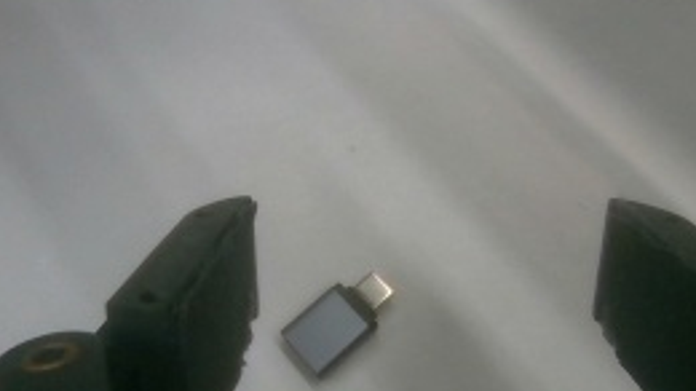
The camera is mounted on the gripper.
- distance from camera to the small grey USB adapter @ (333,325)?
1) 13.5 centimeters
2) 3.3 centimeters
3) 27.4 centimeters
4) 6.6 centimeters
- 1
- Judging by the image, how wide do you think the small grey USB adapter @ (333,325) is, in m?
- 0.013 meters.
